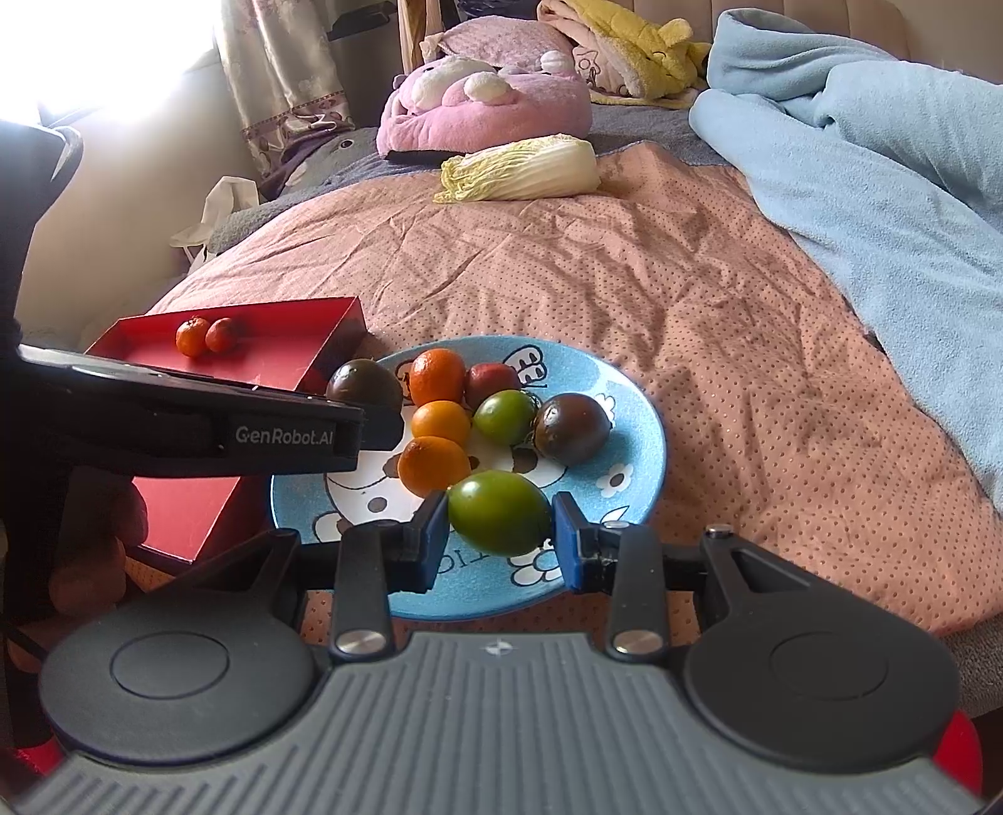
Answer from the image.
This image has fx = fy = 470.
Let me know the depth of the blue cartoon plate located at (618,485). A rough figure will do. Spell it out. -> twenty-two centimetres
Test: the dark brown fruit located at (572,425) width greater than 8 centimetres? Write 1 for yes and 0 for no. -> 0
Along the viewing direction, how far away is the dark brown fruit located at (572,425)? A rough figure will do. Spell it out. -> twenty-three centimetres
